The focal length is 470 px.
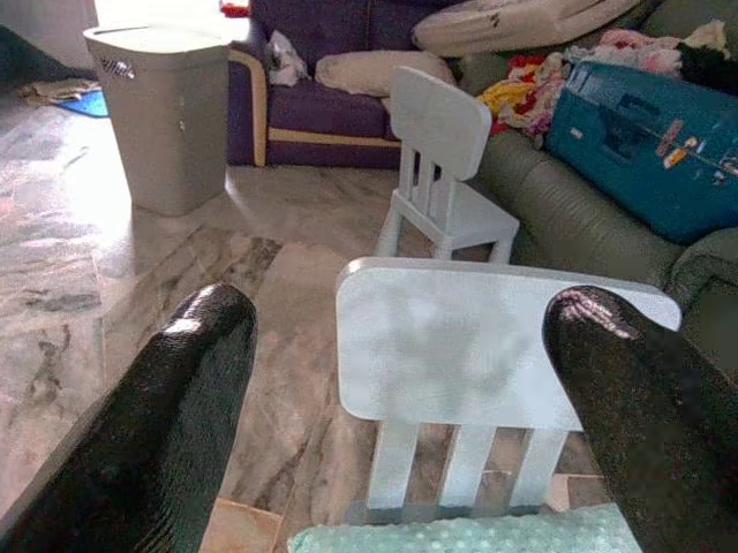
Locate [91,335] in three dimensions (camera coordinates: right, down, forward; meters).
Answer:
(-0.672, 0.139, 1.110)

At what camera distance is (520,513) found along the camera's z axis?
59.4cm

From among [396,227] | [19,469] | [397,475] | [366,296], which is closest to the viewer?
[366,296]

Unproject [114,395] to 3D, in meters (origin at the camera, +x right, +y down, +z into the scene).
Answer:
(-0.036, 0.016, 0.064)

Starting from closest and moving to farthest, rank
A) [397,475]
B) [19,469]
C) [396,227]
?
[397,475], [19,469], [396,227]

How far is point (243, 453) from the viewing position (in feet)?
3.085

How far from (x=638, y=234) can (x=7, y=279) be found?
1546 mm

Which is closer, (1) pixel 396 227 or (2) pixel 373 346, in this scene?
(2) pixel 373 346

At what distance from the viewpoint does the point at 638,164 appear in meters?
1.044

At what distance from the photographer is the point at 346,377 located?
1.588ft

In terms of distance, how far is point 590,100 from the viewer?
1192mm

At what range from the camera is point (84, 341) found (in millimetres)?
1094

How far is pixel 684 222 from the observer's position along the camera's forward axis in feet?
3.083

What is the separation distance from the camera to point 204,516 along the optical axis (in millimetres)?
77

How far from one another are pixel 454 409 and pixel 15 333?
1.082 metres

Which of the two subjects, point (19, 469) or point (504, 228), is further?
point (504, 228)

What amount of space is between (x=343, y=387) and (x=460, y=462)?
18.5 centimetres

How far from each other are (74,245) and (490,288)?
134.2 cm

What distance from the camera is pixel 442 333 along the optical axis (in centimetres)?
47.5

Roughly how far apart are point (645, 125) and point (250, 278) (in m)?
1.076

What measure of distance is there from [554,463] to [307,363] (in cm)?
69.5

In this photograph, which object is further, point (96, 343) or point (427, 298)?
point (96, 343)

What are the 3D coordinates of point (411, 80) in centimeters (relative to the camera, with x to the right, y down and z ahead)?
(9.0, -47.7, 112.9)
